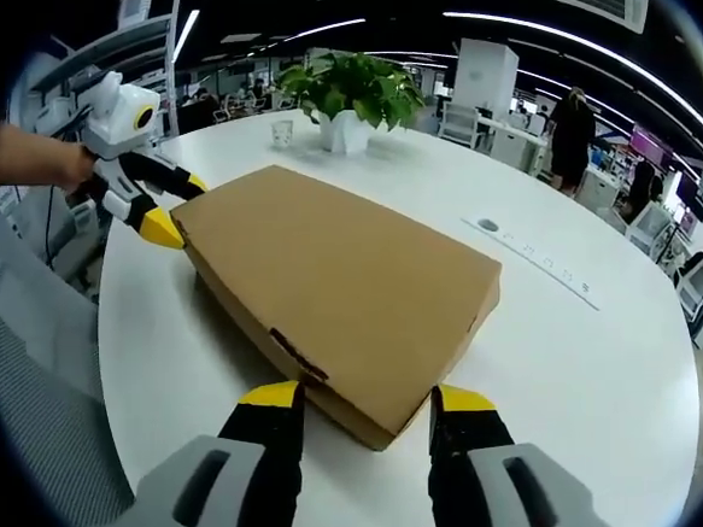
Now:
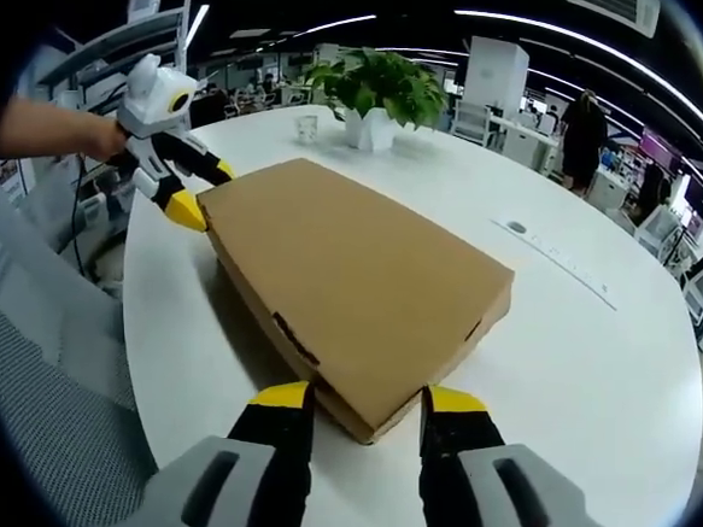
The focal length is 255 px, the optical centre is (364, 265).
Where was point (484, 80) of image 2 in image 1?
[473, 81]
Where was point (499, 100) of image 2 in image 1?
[489, 102]
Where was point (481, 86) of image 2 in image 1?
[471, 87]
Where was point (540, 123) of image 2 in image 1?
[530, 124]
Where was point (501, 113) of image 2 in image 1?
[490, 115]
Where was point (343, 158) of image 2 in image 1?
[317, 162]
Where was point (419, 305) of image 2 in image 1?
[319, 308]
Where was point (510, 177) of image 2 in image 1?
[490, 176]
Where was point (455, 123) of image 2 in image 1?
[443, 125]
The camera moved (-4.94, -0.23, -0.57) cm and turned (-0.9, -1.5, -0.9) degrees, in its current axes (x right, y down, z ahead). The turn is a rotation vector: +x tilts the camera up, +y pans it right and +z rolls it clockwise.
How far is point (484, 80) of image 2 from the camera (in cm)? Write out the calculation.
Match in image 1: (473, 81)
Lens distortion: too large to triangulate
Depth by eye ~ 374.8 cm
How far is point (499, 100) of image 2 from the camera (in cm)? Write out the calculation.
Match in image 1: (489, 102)
Lens distortion: too large to triangulate
Depth by eye ~ 379.2 cm
